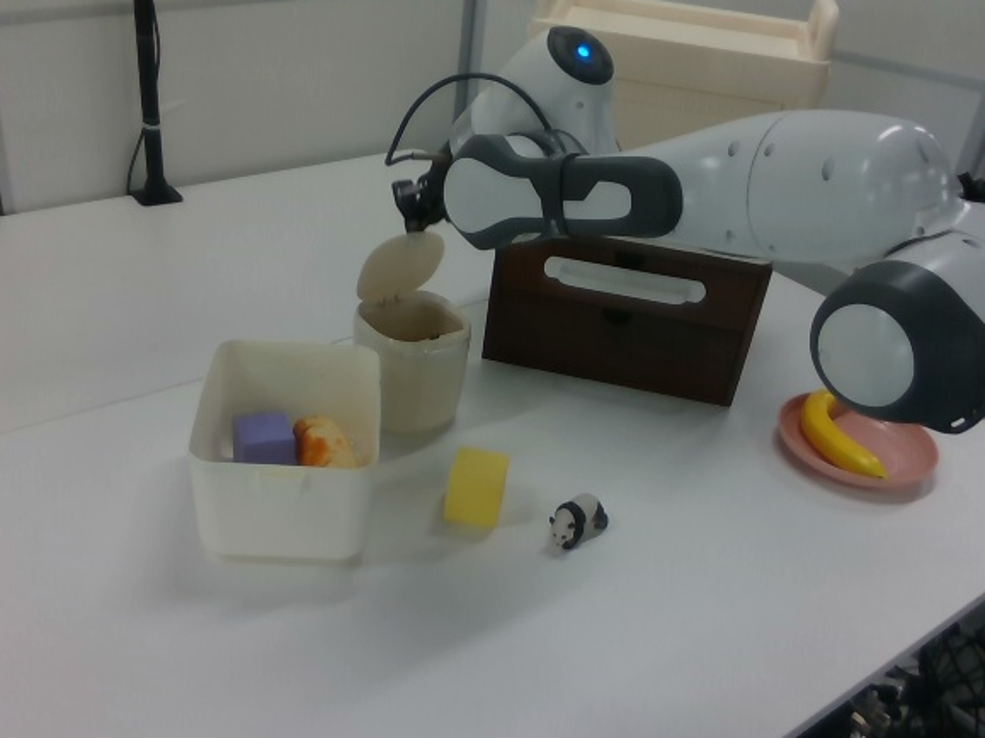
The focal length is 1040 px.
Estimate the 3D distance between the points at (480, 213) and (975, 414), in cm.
43.1
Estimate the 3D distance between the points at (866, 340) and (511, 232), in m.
0.347
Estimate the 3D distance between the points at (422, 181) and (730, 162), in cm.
44.5
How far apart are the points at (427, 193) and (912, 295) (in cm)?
60.6
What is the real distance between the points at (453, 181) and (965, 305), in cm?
44.2
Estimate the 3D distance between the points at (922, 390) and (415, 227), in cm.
69.7
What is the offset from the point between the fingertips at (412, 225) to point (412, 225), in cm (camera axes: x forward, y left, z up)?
-1.9, -0.1, -0.3
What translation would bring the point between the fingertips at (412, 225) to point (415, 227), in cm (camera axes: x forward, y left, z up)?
-2.2, -0.5, -0.6
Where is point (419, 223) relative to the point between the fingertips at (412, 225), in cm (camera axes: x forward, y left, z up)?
-3.0, -0.9, -0.3
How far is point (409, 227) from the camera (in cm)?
121.7
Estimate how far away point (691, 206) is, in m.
0.770
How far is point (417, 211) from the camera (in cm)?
117.9
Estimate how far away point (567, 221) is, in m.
0.837
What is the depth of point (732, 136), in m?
0.758
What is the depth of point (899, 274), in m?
0.635
